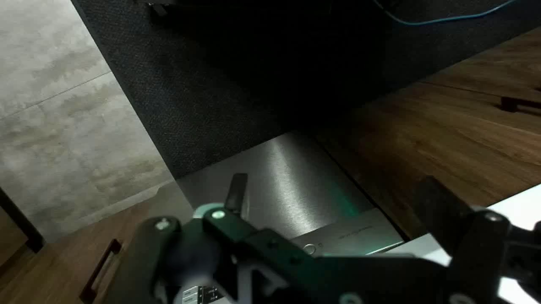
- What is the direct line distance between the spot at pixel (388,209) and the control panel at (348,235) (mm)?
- About 101mm
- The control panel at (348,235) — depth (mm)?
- About 531mm
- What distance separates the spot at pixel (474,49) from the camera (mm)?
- About 1221mm
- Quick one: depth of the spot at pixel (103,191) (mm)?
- About 1233mm
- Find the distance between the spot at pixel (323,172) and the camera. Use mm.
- About 794mm
